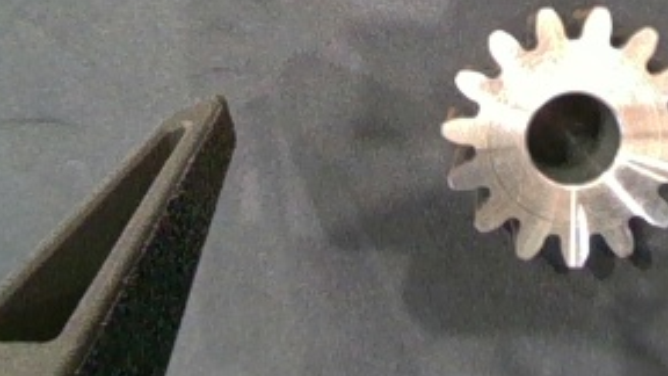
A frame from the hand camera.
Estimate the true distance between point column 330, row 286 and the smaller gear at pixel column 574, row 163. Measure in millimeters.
roughly 55 millimeters
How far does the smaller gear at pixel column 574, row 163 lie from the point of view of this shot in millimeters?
roughly 128 millimeters
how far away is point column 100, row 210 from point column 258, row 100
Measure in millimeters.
roughly 53 millimeters
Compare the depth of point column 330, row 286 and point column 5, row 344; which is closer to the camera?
point column 5, row 344
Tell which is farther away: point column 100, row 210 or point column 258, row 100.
point column 258, row 100
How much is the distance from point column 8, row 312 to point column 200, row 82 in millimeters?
roughly 71 millimeters
